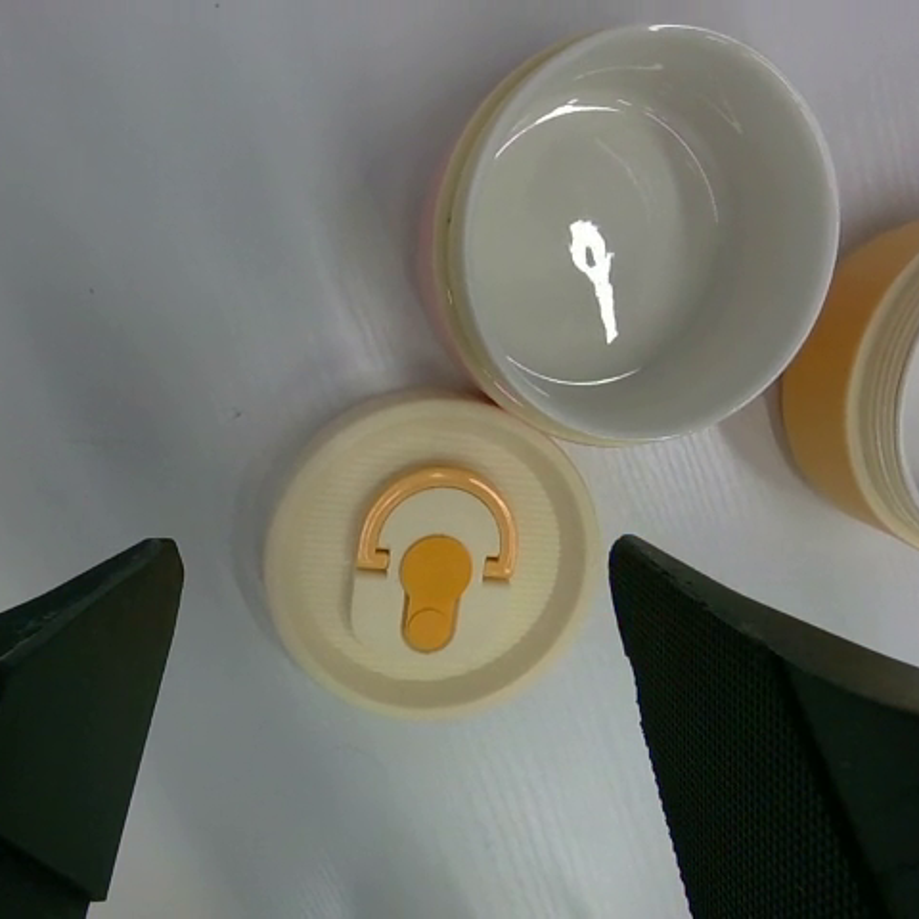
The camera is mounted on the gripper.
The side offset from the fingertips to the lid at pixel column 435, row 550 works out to 1.6 cm right.
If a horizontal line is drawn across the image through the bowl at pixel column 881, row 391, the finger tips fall below it.
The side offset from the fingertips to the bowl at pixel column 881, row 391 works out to 14.9 cm right.
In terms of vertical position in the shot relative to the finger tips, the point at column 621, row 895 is further down.
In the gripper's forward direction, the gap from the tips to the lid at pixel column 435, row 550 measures 5.7 cm.
